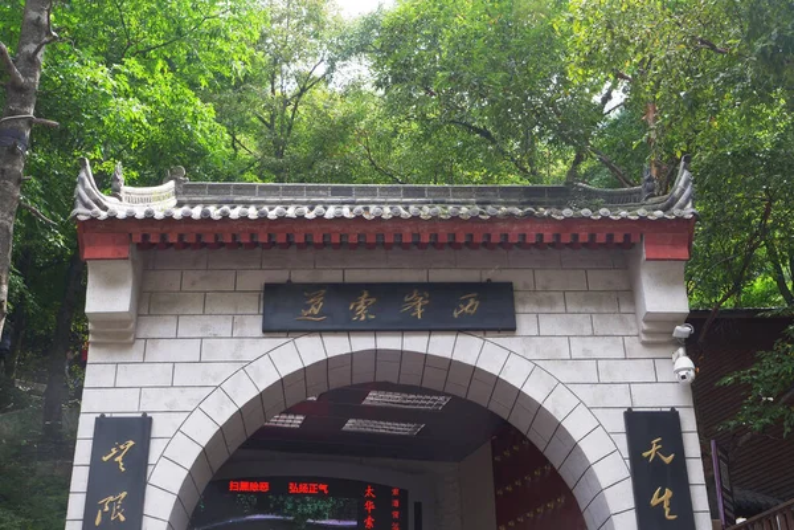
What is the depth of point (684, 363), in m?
7.28
